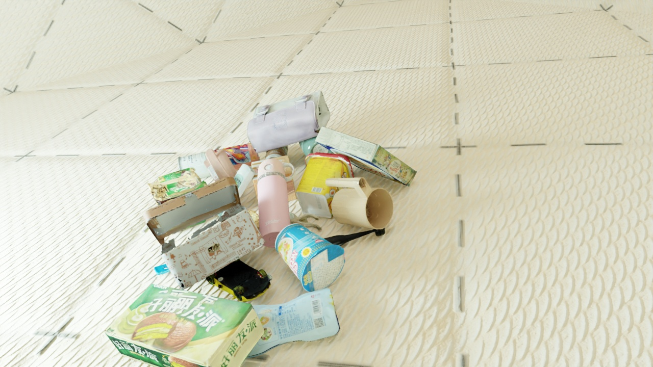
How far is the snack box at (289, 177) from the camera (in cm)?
114.1
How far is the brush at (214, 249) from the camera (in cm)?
99.2
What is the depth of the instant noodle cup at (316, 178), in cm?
106.5
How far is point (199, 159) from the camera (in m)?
1.24
